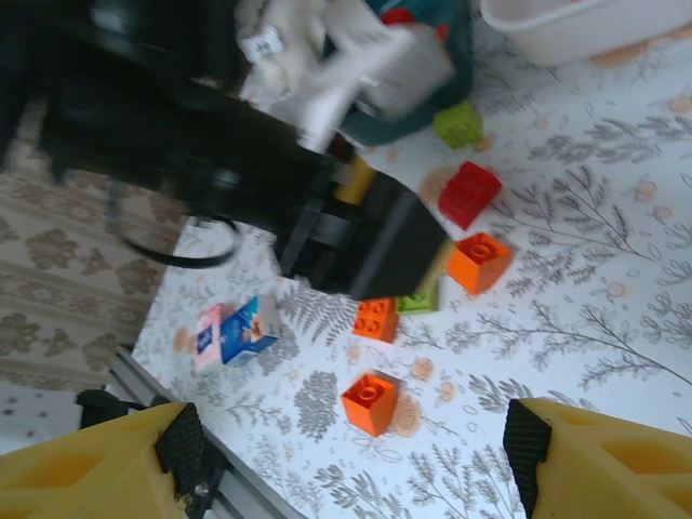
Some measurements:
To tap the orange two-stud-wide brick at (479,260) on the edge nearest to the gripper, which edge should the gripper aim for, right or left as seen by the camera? left
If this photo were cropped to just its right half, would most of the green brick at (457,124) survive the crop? yes
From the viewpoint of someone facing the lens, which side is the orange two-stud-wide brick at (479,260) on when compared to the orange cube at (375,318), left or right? left
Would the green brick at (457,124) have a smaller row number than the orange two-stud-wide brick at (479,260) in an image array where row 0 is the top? yes
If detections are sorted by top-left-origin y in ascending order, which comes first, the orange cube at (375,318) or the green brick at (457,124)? the green brick
